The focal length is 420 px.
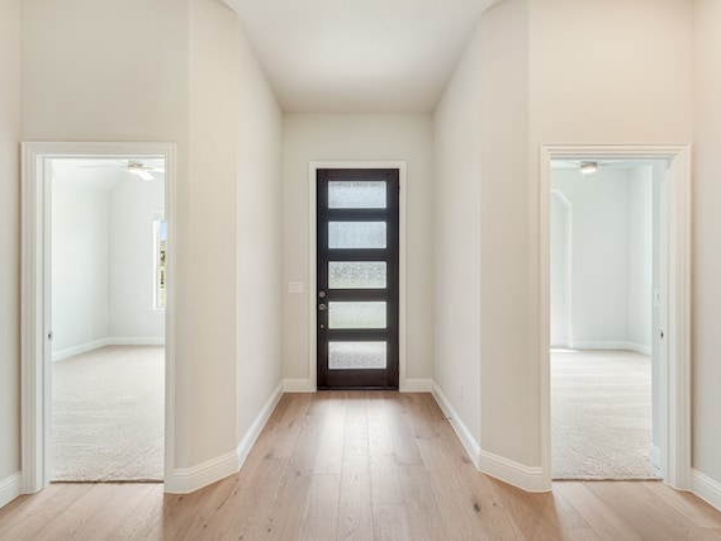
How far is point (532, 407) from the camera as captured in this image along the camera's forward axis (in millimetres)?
2597

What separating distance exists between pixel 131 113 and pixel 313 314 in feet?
8.86

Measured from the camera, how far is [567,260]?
23.6 ft

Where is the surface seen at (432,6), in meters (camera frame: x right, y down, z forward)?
(0.48, -1.76, 2.80)

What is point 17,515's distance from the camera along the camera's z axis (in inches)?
92.0

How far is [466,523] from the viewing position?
2.23 metres

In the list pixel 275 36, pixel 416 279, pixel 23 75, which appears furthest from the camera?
pixel 416 279

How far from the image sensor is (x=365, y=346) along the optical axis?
15.6 feet

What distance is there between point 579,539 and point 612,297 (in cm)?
596

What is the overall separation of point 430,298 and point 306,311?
1400 mm

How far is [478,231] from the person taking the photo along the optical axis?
2874mm

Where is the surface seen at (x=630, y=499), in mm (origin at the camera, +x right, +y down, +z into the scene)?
(1608, 1367, 2499)

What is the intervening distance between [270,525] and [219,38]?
9.68 feet

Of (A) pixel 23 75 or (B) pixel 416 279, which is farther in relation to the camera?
(B) pixel 416 279

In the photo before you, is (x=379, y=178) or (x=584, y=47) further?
(x=379, y=178)

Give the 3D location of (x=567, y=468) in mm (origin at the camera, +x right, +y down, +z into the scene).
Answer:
(1419, 1358, 2881)

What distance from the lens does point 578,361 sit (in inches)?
244

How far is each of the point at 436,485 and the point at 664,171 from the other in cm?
249

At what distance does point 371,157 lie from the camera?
4.69m

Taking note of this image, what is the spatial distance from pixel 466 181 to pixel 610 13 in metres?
1.33

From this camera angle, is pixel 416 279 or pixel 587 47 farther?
pixel 416 279

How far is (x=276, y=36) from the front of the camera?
3144mm

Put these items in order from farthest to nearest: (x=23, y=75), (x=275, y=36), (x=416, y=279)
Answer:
(x=416, y=279), (x=275, y=36), (x=23, y=75)
